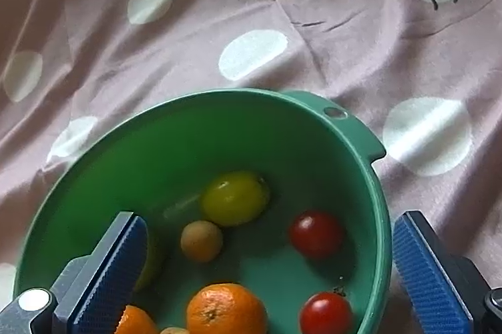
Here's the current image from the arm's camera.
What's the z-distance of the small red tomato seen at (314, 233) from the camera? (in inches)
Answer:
8.8 in
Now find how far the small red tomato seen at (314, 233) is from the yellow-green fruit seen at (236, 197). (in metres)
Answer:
0.054 m
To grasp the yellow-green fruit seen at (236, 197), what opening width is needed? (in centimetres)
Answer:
4.5 cm
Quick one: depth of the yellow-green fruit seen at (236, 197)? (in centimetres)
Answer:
24.9 cm
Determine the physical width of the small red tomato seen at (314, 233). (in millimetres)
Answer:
30 mm
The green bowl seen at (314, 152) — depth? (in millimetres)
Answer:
223 mm
